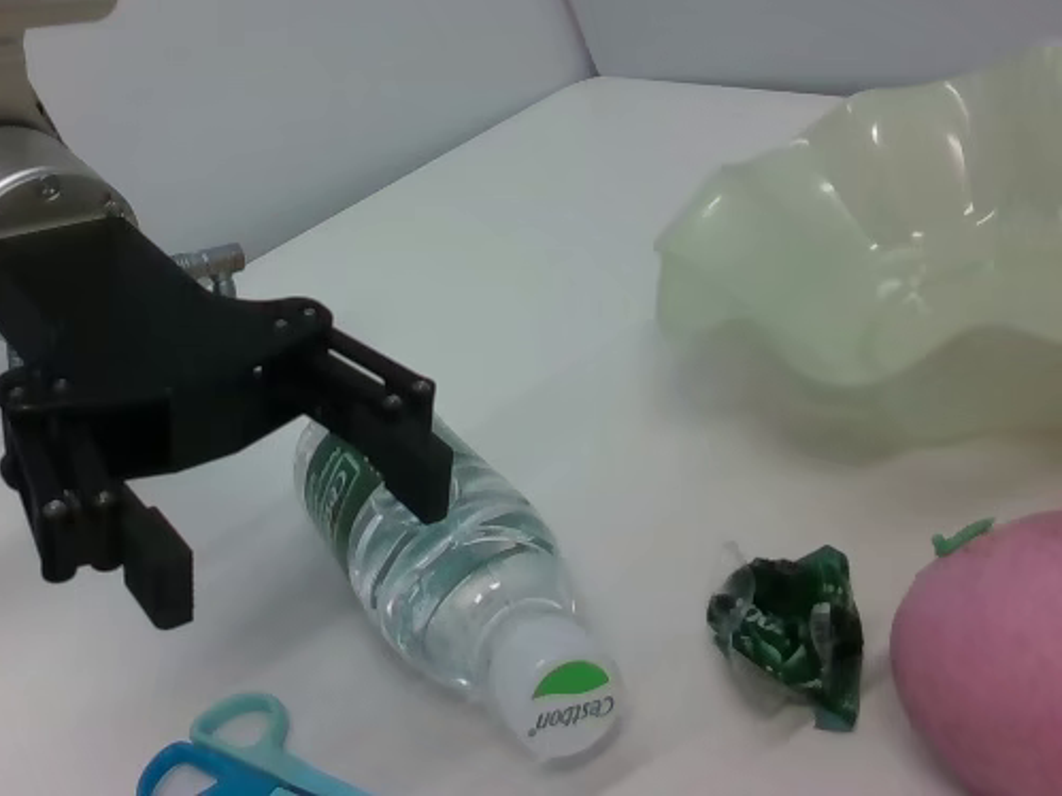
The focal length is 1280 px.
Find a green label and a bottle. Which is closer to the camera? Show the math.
Green label: at (341, 477), depth: about 42.1 cm
Bottle: at (469, 594), depth: about 35.1 cm
Depths: 35.1 < 42.1
Answer: bottle
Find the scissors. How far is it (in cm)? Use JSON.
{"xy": [233, 763], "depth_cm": 39.3}
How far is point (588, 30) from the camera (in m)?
0.894
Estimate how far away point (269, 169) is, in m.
0.862
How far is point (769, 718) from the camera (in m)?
0.335
